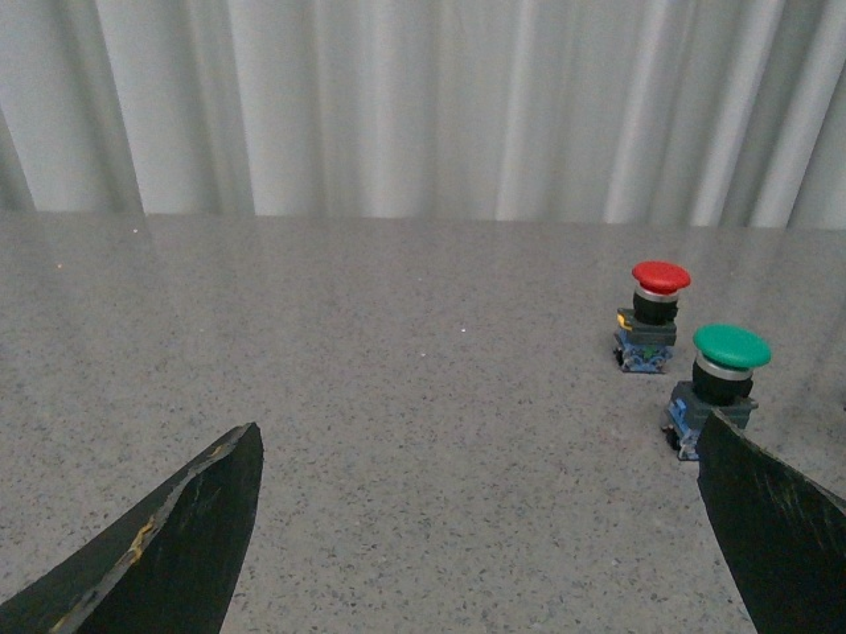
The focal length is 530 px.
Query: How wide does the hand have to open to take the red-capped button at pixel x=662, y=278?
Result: Something like 38 mm.
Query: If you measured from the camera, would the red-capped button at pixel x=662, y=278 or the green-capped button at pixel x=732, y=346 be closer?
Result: The green-capped button is nearer.
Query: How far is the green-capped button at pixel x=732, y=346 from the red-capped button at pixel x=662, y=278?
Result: They're about 85 mm apart.
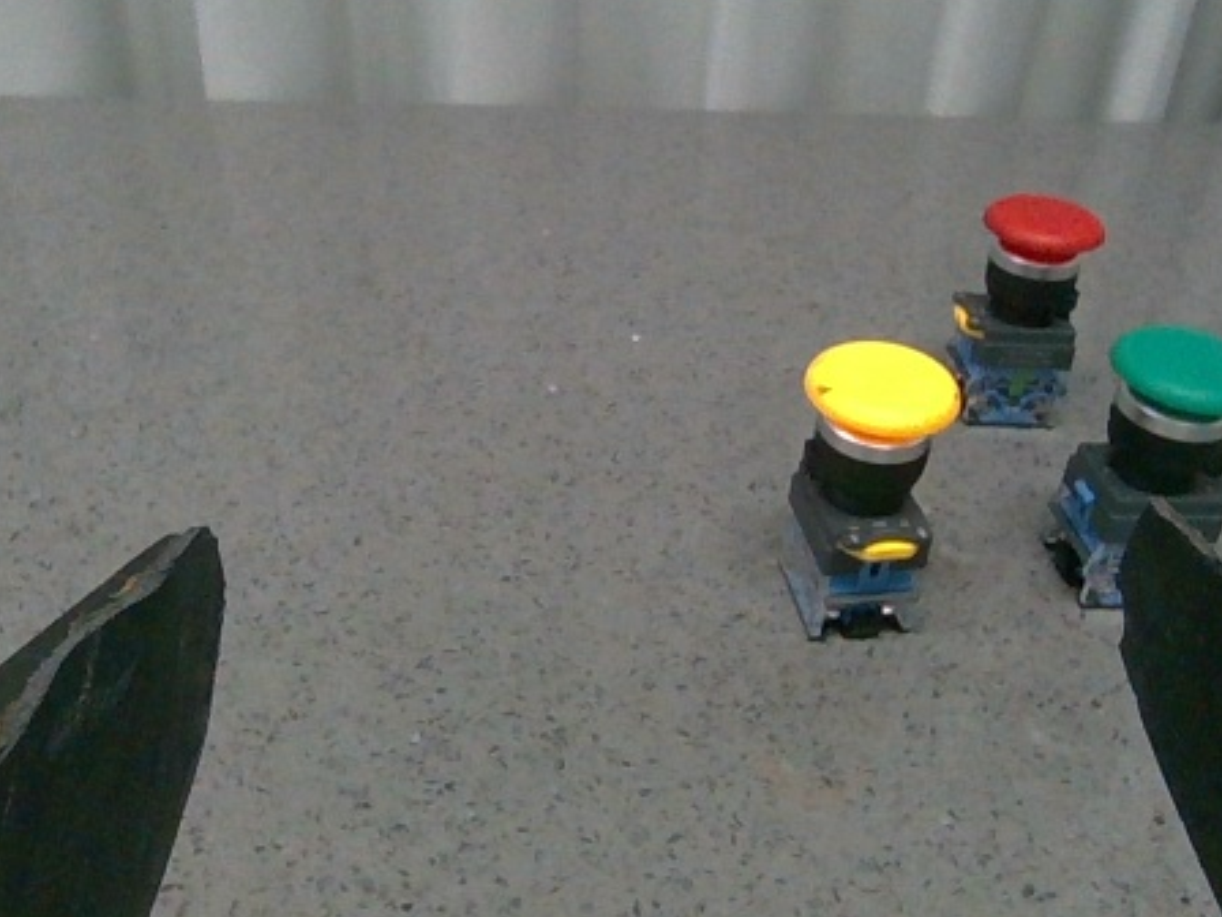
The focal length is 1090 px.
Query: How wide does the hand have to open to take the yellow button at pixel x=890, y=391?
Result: Something like 39 mm.
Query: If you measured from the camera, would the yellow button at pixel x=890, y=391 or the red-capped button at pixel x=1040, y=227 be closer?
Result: The yellow button is nearer.
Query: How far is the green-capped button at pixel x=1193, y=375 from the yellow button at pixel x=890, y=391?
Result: They're about 81 mm apart.
